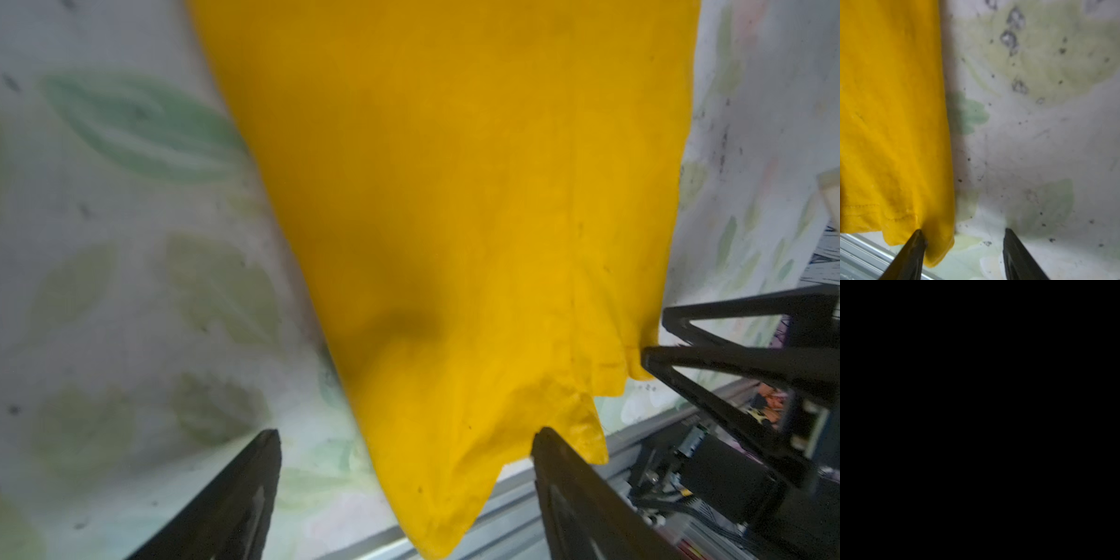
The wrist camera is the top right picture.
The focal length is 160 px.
Which way is the mustard-yellow t-shirt near (x=859, y=115) from the gripper, left or right? Tell me briefly.
Left.
how should u move the fingers to reach the metal rail near (x=866, y=251) (side, height, depth)
Tell me briefly.
It needs 0.105 m left, 0.085 m down and 0.046 m forward.
What's the approach-axis offset to the mustard-yellow t-shirt near (x=859, y=115) from the fingertips? Tell me briefly.
The mustard-yellow t-shirt near (x=859, y=115) is 0.018 m ahead.
Is moving up or moving down in the wrist cam view what aims the gripper at the mustard-yellow t-shirt near (x=859, y=115)? Tell me briefly.
Needs to go up.
